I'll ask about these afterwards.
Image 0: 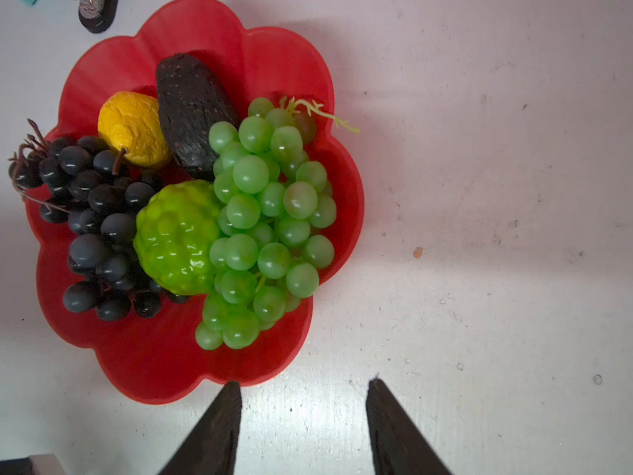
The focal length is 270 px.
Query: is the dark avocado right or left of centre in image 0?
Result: Left.
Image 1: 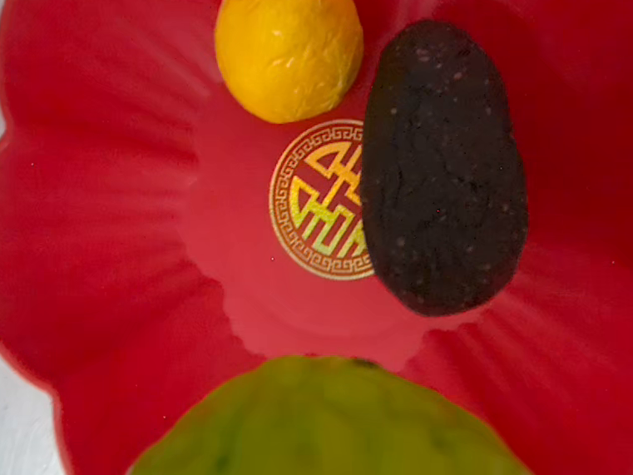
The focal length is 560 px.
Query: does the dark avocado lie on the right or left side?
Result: Right.
